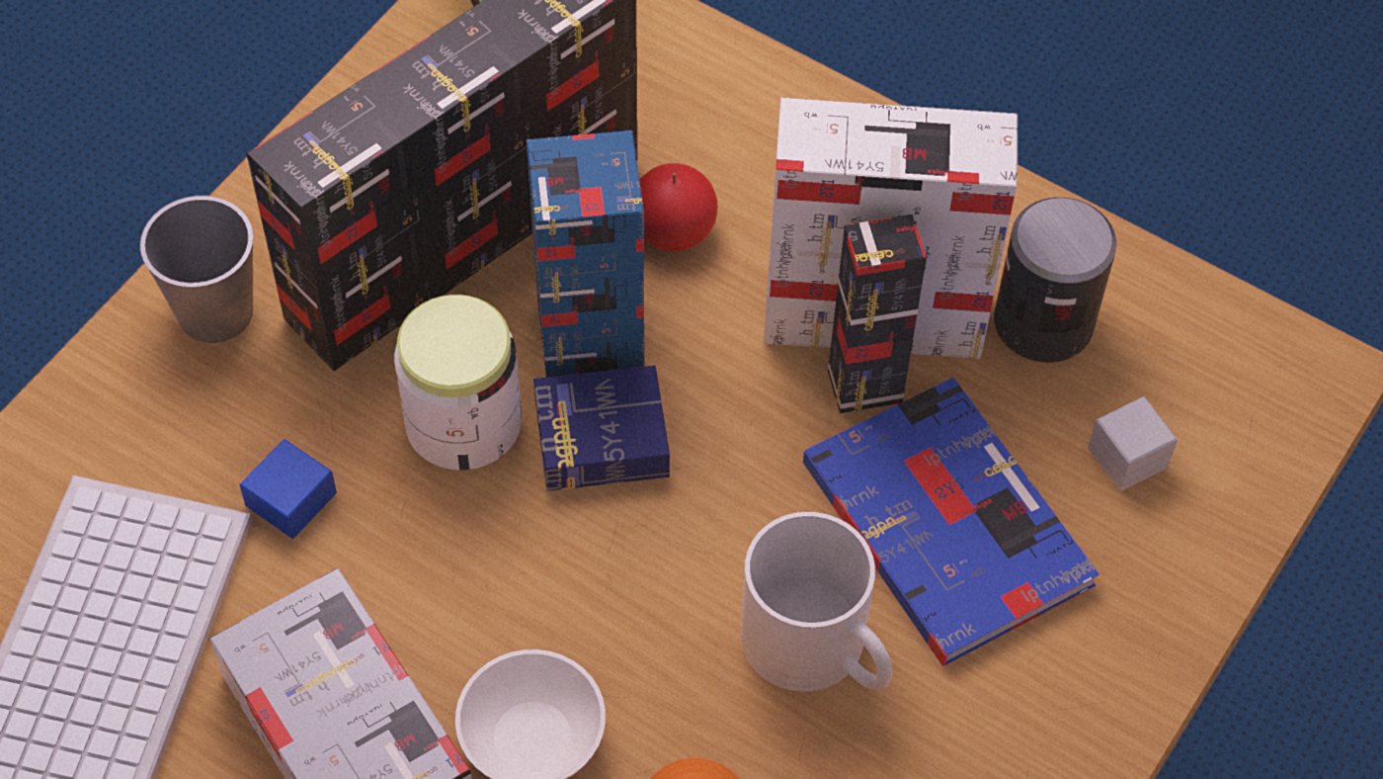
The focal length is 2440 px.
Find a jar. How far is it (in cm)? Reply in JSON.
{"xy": [458, 382], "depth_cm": 163.3}
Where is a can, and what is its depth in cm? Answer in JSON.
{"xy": [1054, 279], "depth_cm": 168.9}
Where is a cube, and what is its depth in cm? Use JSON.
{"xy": [1132, 443], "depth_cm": 169.6}
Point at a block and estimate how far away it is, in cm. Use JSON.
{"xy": [288, 488], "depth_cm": 167.7}
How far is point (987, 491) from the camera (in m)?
1.701
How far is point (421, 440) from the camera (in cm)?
170.1
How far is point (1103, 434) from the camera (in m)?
1.705
